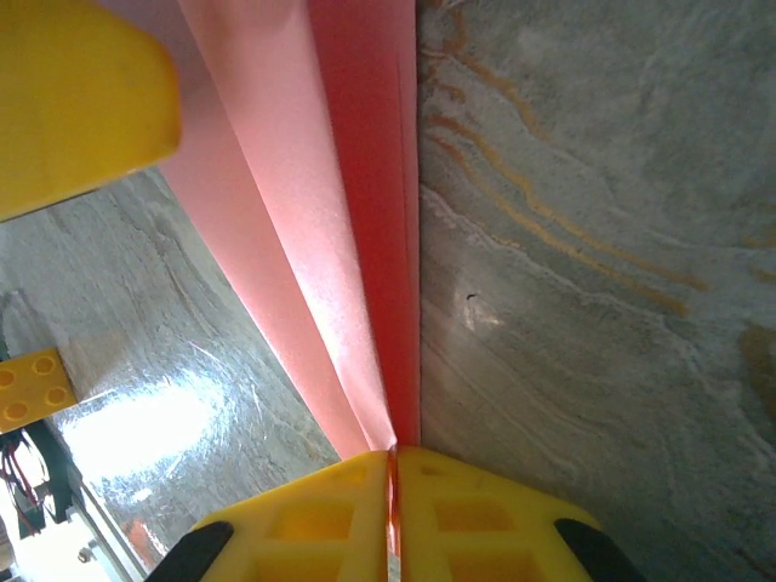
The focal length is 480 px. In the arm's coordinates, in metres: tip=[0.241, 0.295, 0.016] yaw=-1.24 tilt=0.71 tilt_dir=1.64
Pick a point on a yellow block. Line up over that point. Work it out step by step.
Yellow block: at (36, 391)
Spot straight below the gripper: (402, 464)
Error right in the picture ≈ -0.212 m
Error up in the picture ≈ -0.044 m, after correcting for the viewing angle (in raw pixels, the point is above the landing spot)
Picture right, in the arm's axes = (cos(yaw), sin(yaw)) = (cos(-1.24), sin(-1.24)) = (0.325, -0.946)
Picture up, in the arm's axes = (-sin(yaw), cos(yaw)) = (0.946, 0.325)
Move = error right × picture right + error up × picture up = -0.212 × (0.325, -0.946) + (-0.044) × (0.946, 0.325) = (-0.111, 0.186) m
Goal = tip + move = (0.241, 0.295) + (-0.111, 0.186) = (0.130, 0.481) m
Distance to move = √((-0.111)² + 0.186²) = 0.217 m
Lined up before the move (within 0.02 m)? 0.217 ≥ 0.02, so no
